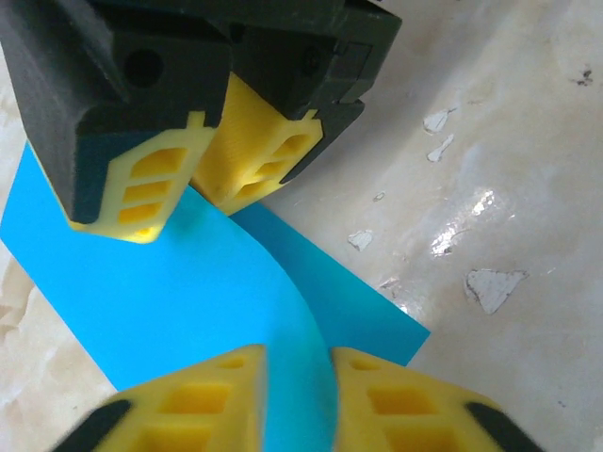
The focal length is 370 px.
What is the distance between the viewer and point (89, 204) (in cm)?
7.4

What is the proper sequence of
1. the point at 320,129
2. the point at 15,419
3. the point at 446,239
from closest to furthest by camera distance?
the point at 320,129 < the point at 446,239 < the point at 15,419

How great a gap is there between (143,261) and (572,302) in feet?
0.438

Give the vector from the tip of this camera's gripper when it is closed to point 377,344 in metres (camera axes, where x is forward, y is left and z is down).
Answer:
(0.026, -0.026, 0.003)

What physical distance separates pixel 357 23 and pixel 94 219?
0.221 feet

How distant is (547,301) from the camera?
0.349ft

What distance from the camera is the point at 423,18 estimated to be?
133 millimetres

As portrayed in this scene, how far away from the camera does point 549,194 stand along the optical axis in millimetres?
110

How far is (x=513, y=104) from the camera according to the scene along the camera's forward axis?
0.386 ft

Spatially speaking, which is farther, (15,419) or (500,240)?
(15,419)

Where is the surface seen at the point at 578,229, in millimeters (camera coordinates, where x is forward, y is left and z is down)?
(106, -82, 0)

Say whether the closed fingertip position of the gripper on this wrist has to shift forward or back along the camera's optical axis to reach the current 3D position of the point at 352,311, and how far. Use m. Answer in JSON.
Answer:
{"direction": "forward", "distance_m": 0.031}

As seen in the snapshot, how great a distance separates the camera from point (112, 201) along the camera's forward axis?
3.03 inches

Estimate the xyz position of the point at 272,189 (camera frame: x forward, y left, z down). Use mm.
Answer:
(121, 7, -13)

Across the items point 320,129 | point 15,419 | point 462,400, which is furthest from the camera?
point 15,419

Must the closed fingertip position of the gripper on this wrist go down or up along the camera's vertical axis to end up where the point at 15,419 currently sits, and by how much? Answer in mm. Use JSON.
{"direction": "down", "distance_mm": 56}

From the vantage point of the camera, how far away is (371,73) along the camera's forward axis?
0.273 ft

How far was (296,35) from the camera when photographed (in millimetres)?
77

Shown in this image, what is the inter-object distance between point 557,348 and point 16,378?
0.743ft

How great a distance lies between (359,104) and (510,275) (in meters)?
0.069

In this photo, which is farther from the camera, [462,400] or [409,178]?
[409,178]

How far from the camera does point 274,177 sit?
0.369 feet

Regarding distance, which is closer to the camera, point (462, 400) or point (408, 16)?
point (462, 400)

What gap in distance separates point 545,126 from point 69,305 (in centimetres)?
18.8

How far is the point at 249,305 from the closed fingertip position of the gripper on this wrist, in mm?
23

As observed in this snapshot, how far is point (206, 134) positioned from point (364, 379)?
57mm

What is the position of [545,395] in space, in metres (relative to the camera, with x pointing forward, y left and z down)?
(0.103, -0.070, 0.047)
